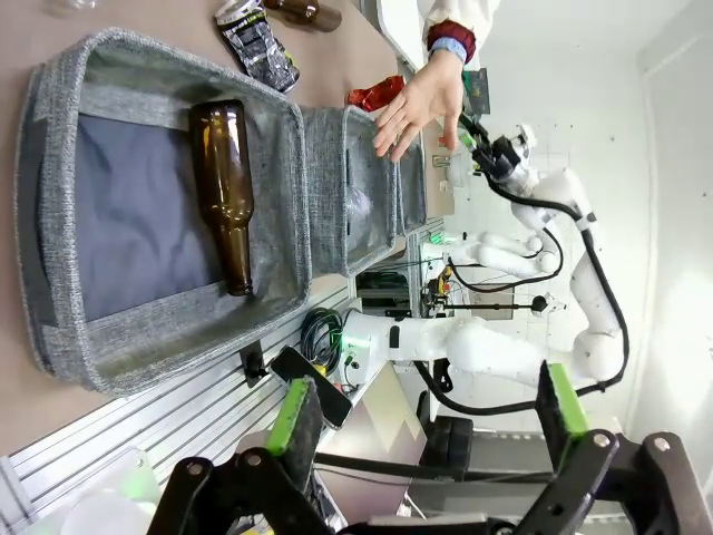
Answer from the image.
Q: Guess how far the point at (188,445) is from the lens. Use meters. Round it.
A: 0.53
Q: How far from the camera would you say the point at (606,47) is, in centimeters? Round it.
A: 271
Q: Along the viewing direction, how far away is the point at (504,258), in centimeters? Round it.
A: 196
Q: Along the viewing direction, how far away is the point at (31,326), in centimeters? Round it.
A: 21
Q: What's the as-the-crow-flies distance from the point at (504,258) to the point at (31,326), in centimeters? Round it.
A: 200
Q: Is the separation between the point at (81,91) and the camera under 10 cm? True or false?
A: False
